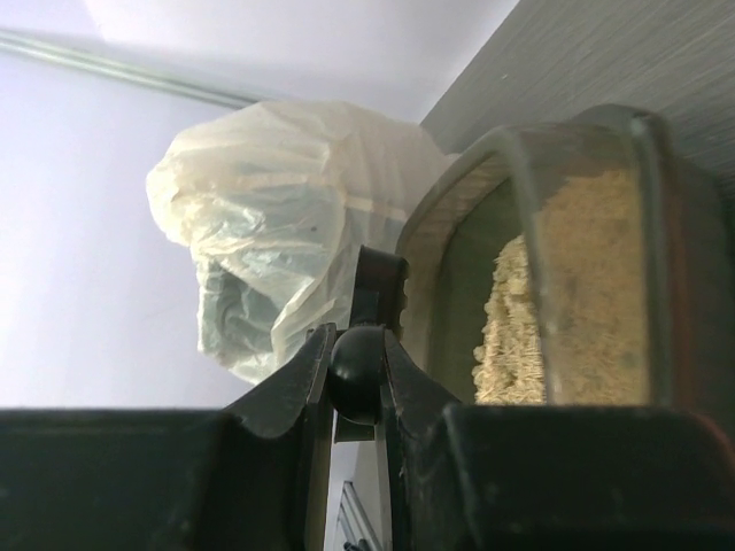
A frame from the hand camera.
For the point at (263,323) versus the point at (401,355), closer to the camera is the point at (401,355).
The point at (35,36) and the point at (236,364) sit about 774 mm from each other.
Of the two, the point at (341,483) and the point at (236,364), the farther is the point at (341,483).
Measured from the camera, the point at (698,248) is 194 mm away.
Between the point at (35,36) and the point at (605,292), the one that lies farther from the camera is the point at (35,36).
